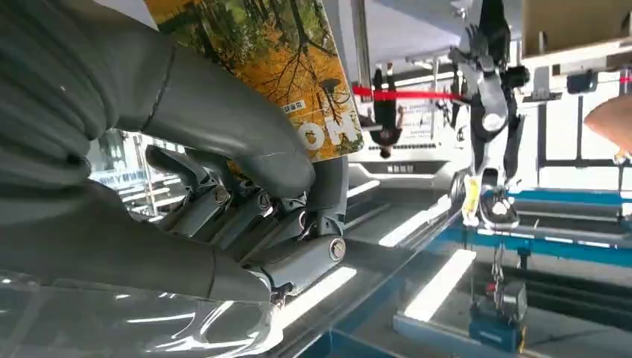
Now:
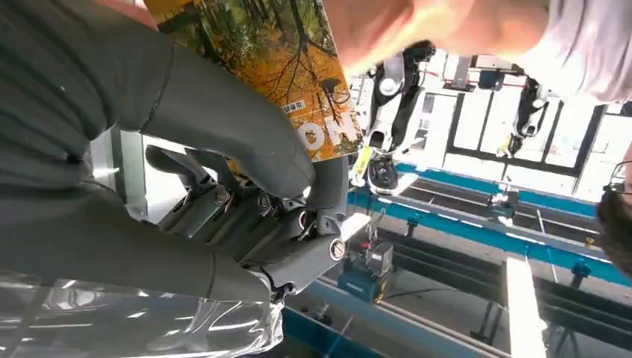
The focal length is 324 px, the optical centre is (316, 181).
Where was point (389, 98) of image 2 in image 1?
[495, 133]
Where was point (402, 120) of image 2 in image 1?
[509, 151]
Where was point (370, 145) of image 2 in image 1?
[483, 182]
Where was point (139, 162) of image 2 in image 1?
hidden
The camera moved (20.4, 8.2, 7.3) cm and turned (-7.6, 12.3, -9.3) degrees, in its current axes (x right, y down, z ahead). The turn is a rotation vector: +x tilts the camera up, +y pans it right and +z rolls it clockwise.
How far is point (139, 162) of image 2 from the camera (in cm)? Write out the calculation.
Same point in image 1: hidden, so can't triangulate
Estimated depth ≈ 315.5 cm
